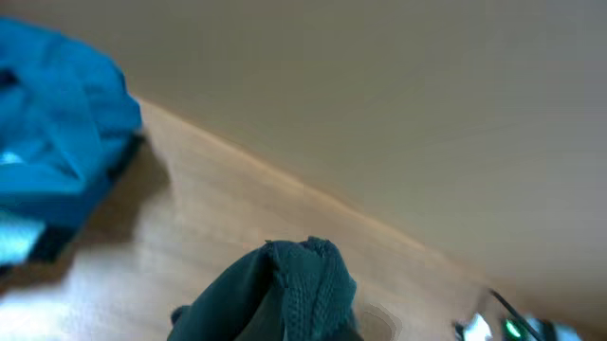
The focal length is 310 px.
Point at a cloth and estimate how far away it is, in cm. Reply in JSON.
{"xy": [70, 117], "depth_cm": 34.5}
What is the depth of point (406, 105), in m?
0.438
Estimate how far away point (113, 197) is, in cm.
45.3
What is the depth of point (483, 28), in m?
0.340
